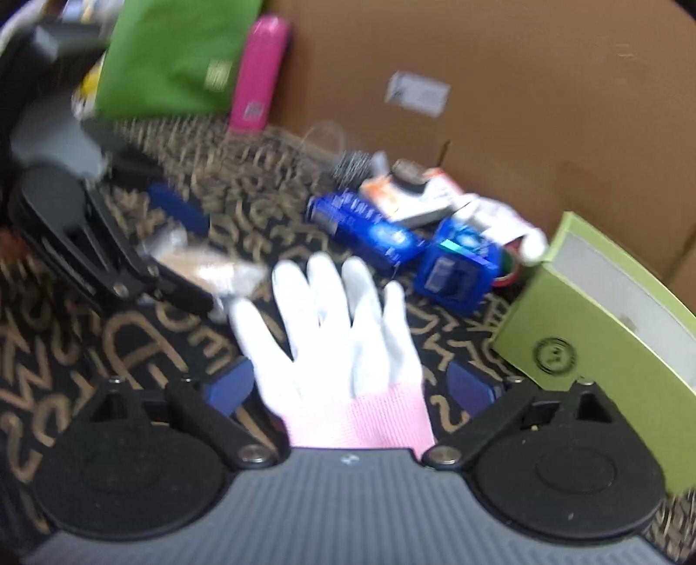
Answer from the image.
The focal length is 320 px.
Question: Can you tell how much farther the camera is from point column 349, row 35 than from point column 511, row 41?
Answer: 4.2in

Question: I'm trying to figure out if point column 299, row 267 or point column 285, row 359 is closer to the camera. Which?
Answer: point column 285, row 359

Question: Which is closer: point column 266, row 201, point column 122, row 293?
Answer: point column 122, row 293

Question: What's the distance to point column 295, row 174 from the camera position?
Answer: 15.9in

